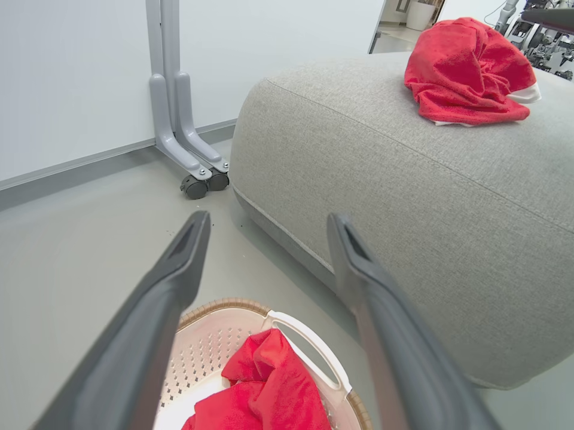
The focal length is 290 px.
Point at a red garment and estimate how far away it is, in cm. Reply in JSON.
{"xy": [467, 67], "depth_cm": 33.7}
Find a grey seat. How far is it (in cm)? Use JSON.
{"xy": [491, 206], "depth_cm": 29.4}
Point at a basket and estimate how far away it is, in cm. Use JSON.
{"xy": [215, 329], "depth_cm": 35.9}
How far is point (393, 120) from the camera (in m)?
0.37
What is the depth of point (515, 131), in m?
0.35
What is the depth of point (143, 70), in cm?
65.6
